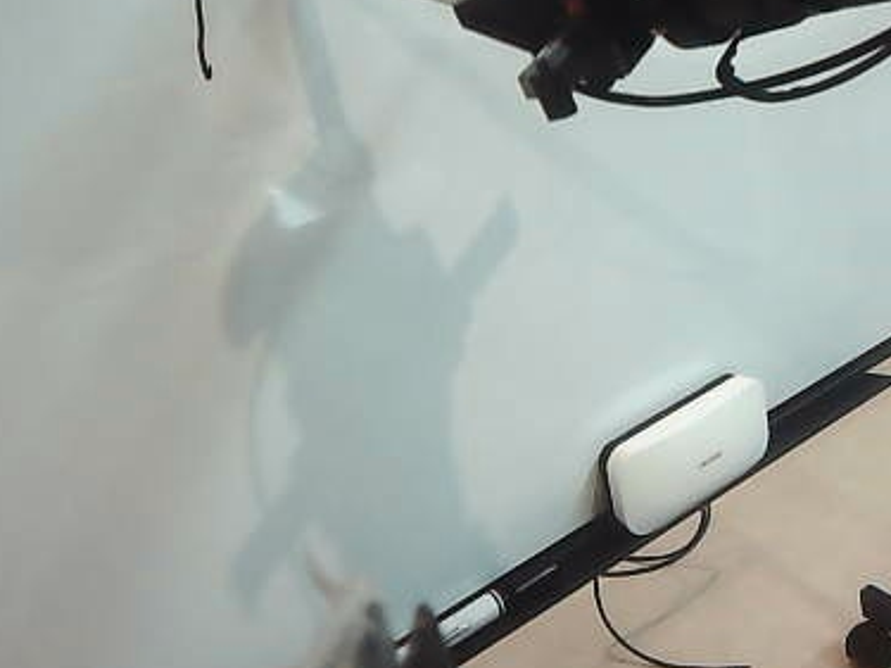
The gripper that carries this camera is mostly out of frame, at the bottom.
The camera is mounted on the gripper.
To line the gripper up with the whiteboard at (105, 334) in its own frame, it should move 17 cm to the left and 20 cm down.
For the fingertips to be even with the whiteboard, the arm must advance 33 cm.
